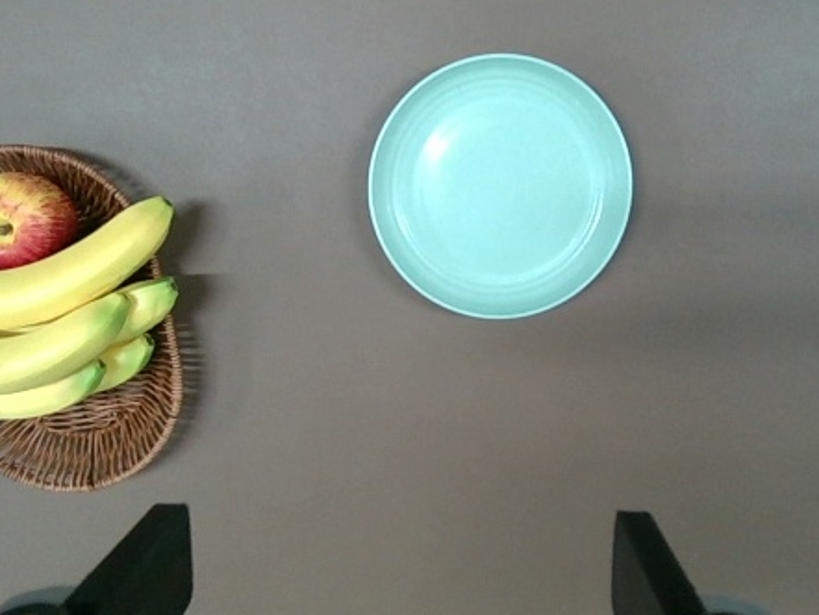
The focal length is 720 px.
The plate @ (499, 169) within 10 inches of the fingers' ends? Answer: no
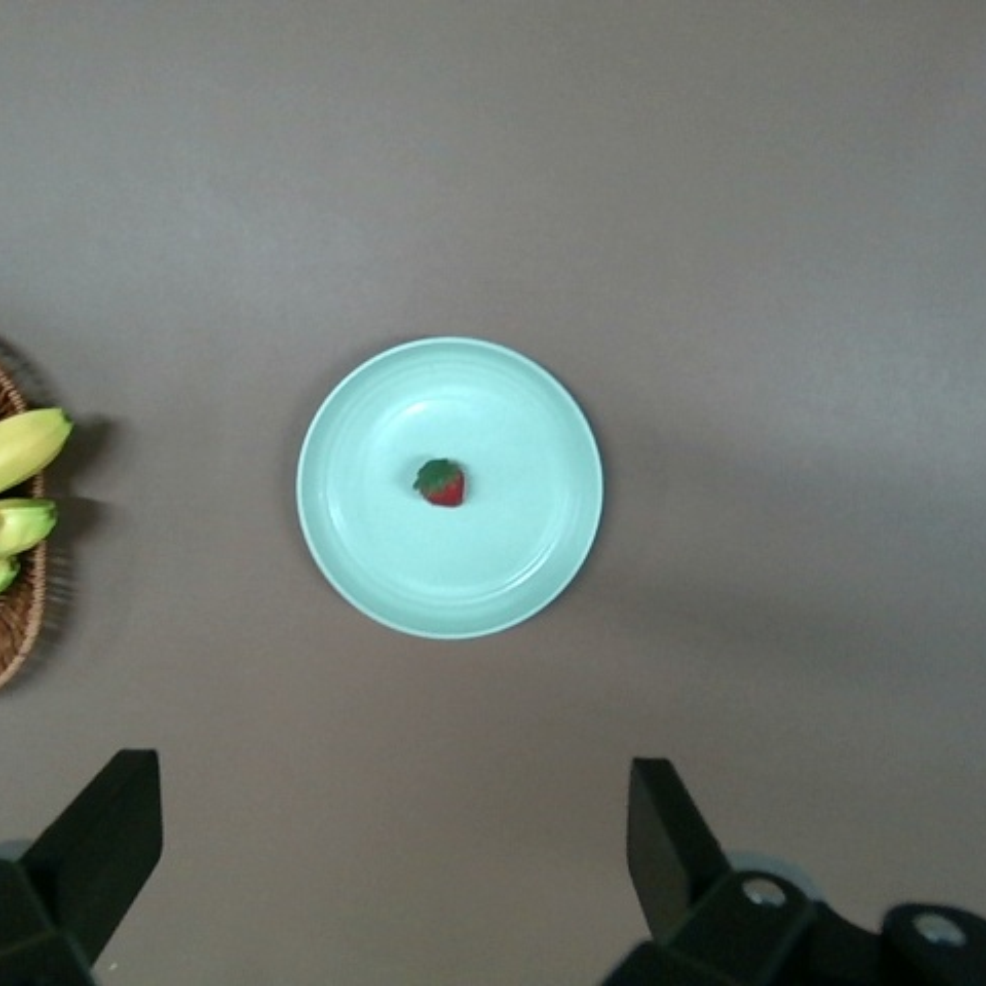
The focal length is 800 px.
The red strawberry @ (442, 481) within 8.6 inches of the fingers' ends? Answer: no
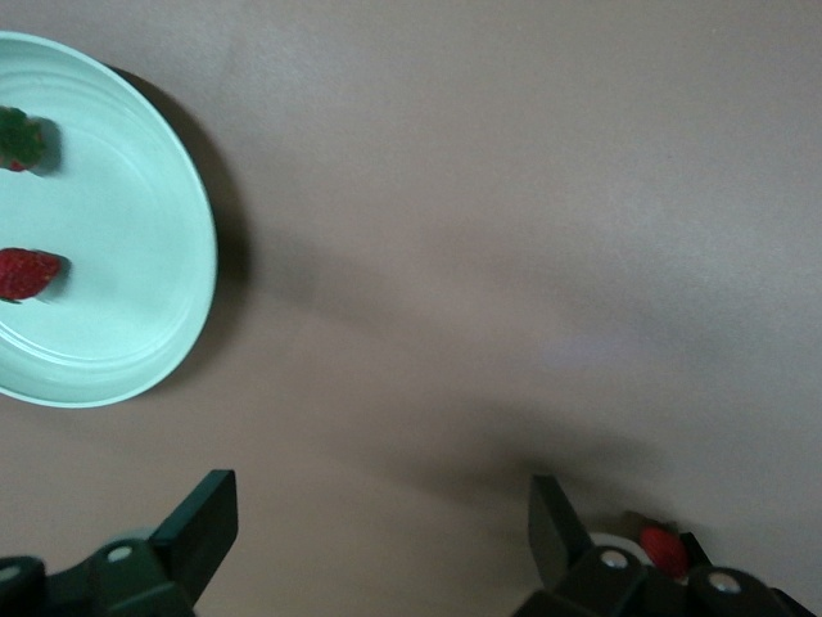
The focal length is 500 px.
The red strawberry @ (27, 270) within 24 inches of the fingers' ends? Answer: yes
